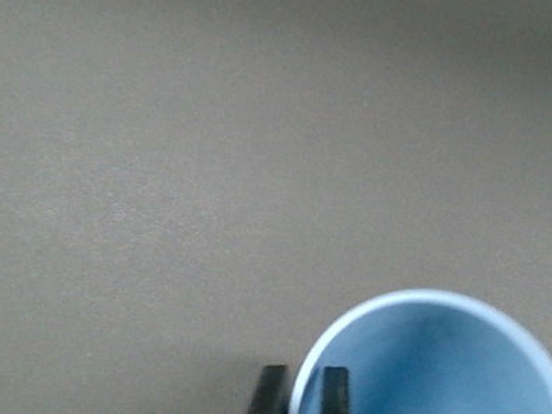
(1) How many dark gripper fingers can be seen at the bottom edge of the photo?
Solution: Two dark gripper fingers can be seen.
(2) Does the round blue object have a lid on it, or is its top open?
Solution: Its top is open, with no lid on it.
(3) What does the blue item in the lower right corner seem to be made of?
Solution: Probably plastic
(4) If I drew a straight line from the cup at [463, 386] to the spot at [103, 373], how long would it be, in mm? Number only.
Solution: 174
